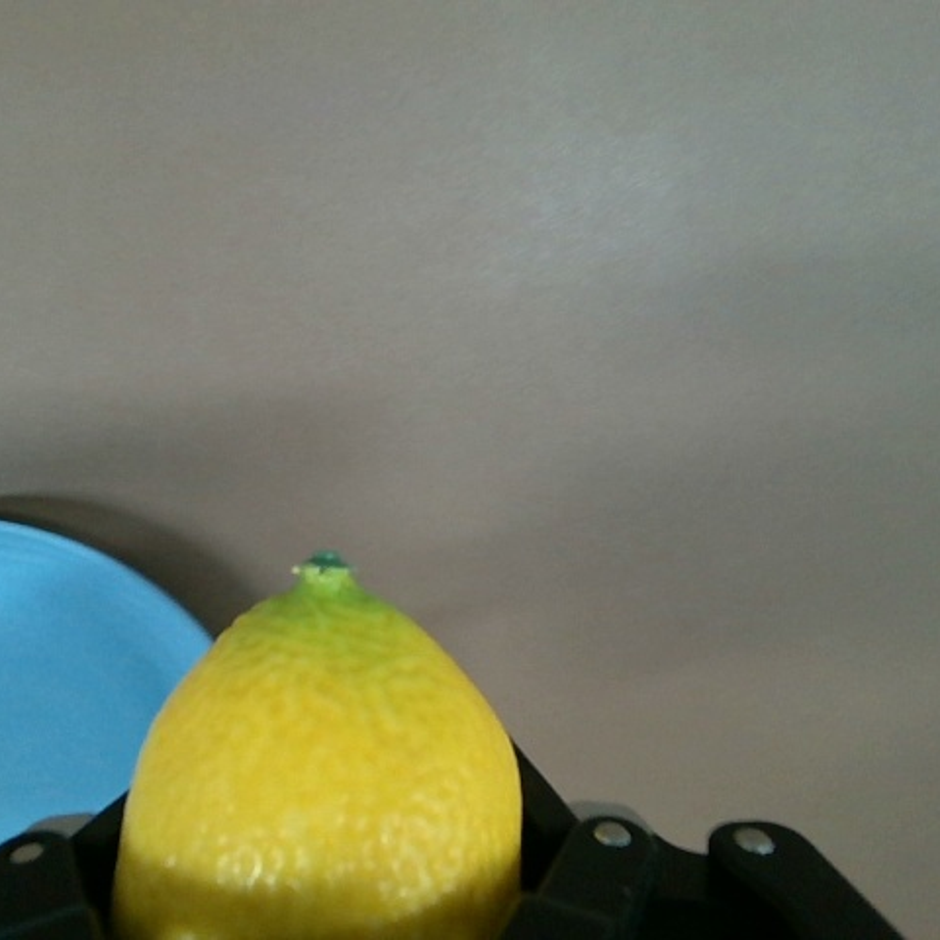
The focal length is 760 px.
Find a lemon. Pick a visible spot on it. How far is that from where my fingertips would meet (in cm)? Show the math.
Where the fingertips would meet: at (350, 749), depth ≈ 16.4 cm
Lemon: at (328, 792), depth ≈ 9.4 cm
Forward = object depth − fingertip depth = 9.4 − 16.4 = -7.0 cm
Right of the fingertips ≈ 0.2 cm
Down from the fingertips ≈ -2.0 cm
Straight-line distance = √(forward² + right² + down²) = √((-7.0)² + 0.2² + (-2.0)²) = 7.3 cm
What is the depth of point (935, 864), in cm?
31.4
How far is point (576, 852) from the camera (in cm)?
10.2
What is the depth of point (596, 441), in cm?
26.6
